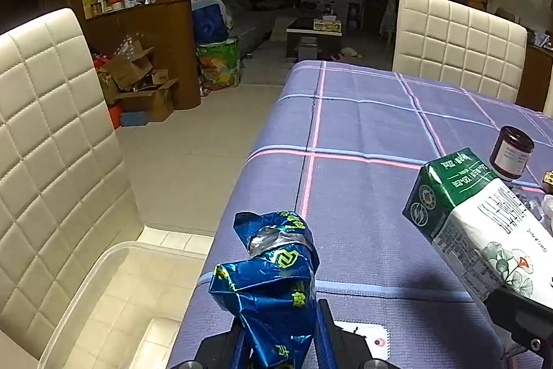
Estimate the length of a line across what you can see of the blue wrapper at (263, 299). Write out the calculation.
Actual size ≈ 3.4 cm
Edge pixels: (214, 298), (316, 302)
Size in pixels = √((316 - 214)² + (302 - 298)²) = 102 px
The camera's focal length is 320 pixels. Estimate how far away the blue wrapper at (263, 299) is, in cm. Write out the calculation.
Depth = focal length × actual size / size in pixels = 320 × 3.4 / 102 = 10.7 cm
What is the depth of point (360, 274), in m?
0.21
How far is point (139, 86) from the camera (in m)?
1.91
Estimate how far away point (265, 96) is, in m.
2.36
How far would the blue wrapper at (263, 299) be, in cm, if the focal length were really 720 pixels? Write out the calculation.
Depth = focal length × actual size / size in pixels = 720 × 3.4 / 102 = 24.0 cm
